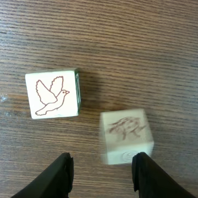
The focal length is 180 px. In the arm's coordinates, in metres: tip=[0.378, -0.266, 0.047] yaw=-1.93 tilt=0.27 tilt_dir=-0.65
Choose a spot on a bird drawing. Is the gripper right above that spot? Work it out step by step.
Bird drawing: pixel (52, 94)
Spot straight below the gripper: (101, 139)
Error right in the picture ≈ -0.031 m
Error up in the picture ≈ 0.032 m
Picture right, in the arm's axes = (cos(yaw), sin(yaw)) = (cos(-1.93), sin(-1.93)) = (-0.352, -0.936)
Picture up, in the arm's axes = (-sin(yaw), cos(yaw)) = (0.936, -0.352)
Move = error right × picture right + error up × picture up = -0.031 × (-0.352, -0.936) + 0.032 × (0.936, -0.352) = (0.041, 0.018) m
New position = tip + move = (0.378, -0.266) + (0.041, 0.018) = (0.419, -0.248) m
Length of the move = √(0.041² + 0.018²) = 0.045 m
Lined up (within 0.02 m)? 0.045 ≥ 0.02, so no
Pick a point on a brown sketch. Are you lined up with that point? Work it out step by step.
Brown sketch: pixel (124, 135)
Spot straight below the gripper: (101, 139)
Error right in the picture ≈ 0.016 m
Error up in the picture ≈ 0.003 m
Picture right, in the arm's axes = (cos(yaw), sin(yaw)) = (cos(-1.93), sin(-1.93)) = (-0.352, -0.936)
Picture up, in the arm's axes = (-sin(yaw), cos(yaw)) = (0.936, -0.352)
Move = error right × picture right + error up × picture up = 0.016 × (-0.352, -0.936) + 0.003 × (0.936, -0.352) = (-0.003, -0.016) m
New position = tip + move = (0.378, -0.266) + (-0.003, -0.016) = (0.375, -0.282) m
Length of the move = √((-0.003)² + (-0.016)²) = 0.016 m
Lined up (within 0.02 m)? 0.016 < 0.02, so yes
